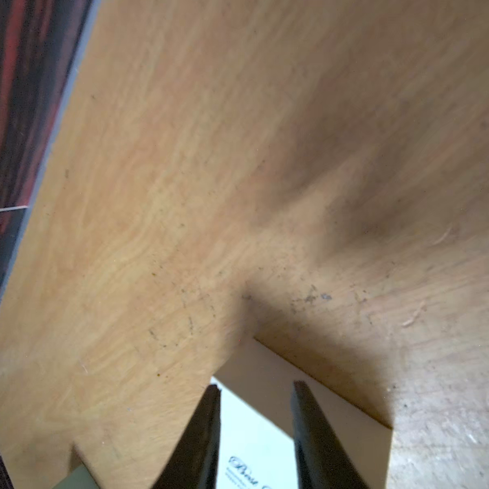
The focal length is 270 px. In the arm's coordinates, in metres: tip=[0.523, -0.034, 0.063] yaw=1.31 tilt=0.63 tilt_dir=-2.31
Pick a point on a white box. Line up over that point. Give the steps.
White box: pixel (254, 379)
Going straight down, the gripper lands at: (312, 335)
Offset right in the picture: about -0.019 m
Offset up in the picture: about -0.017 m
Picture right, in the arm's axes = (cos(yaw), sin(yaw)) = (cos(1.31), sin(1.31)) = (0.258, 0.966)
Picture up, in the arm's axes = (-sin(yaw), cos(yaw)) = (-0.966, 0.258)
Move = offset right * picture right + offset up * picture up = -0.019 * (0.258, 0.966) + (-0.017) * (-0.966, 0.258) = (0.012, -0.023) m
New position = tip + move = (0.523, -0.034) + (0.012, -0.023) = (0.535, -0.057) m
Distance to move = sqrt(0.012^2 + (-0.023)^2) = 0.026 m
Already lined up (within 0.02 m)? 0.026 >= 0.02, so no
